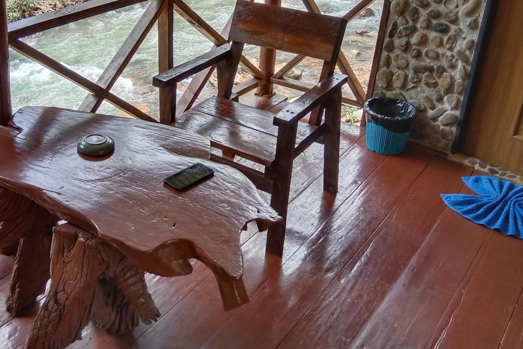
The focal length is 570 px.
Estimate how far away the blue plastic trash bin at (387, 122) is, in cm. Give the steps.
Edge pixels: (390, 97), (390, 155)
Real size across the view ≈ 31.7 cm
Apparent size = 155 − 97 = 58 px
Distance = focal length × real size / apparent size = 570 × 31.7 / 58 = 311.5 cm
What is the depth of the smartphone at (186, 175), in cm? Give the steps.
Edge pixels: (169, 186), (208, 167)
Real size across the view ≈ 12.6 cm
Apparent size = √((208 − 169)² + (186 − 167)²) = 43 px
Distance = focal length × real size / apparent size = 570 × 12.6 / 43 = 167.0 cm
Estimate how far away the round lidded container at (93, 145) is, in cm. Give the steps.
Edge pixels: (77, 145), (114, 145)
Real size across the view ≈ 11.8 cm
Apparent size = 114 − 77 = 37 px
Distance = focal length × real size / apparent size = 570 × 11.8 / 37 = 181.8 cm
